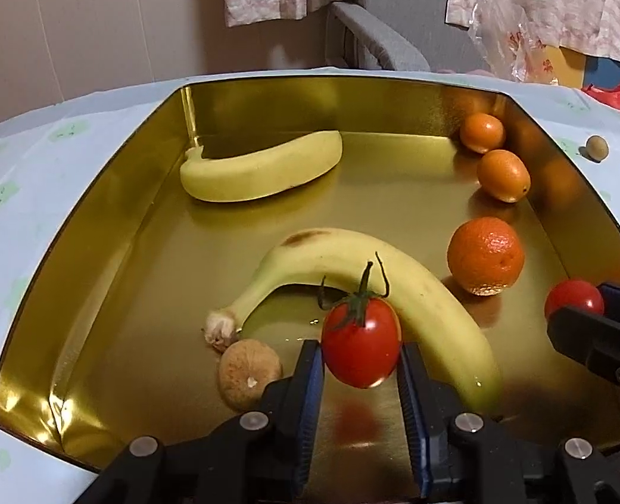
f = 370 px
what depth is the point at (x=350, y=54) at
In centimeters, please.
96.7
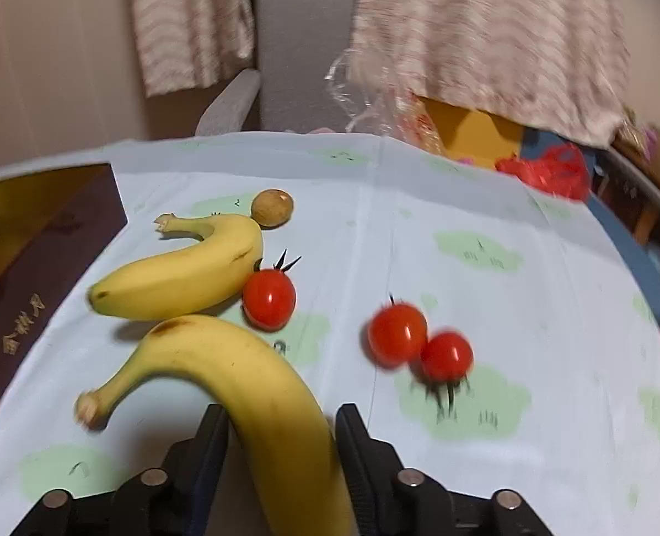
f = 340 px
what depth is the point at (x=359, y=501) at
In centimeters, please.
7.3
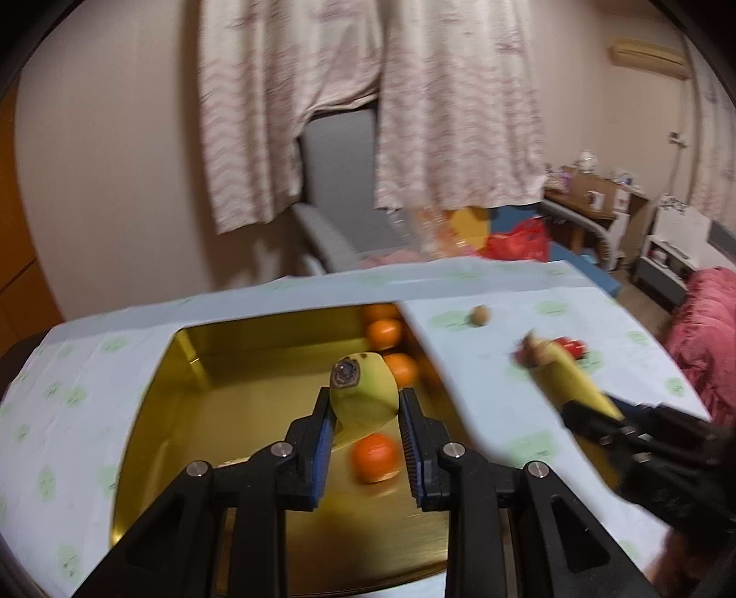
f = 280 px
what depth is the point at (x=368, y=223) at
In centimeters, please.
98.3
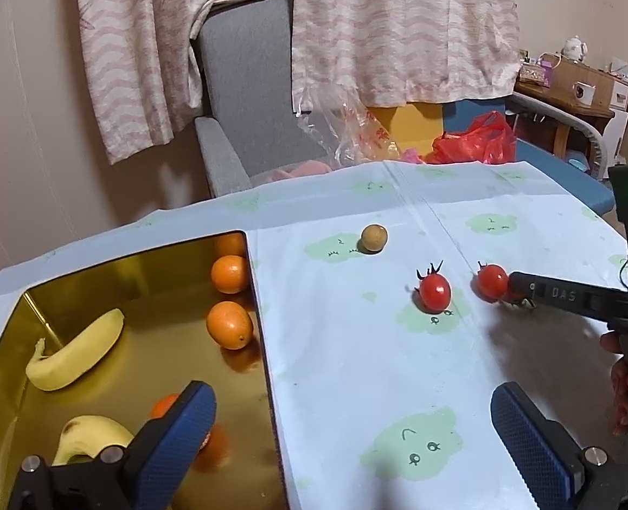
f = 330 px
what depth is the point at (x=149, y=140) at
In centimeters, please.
92.1
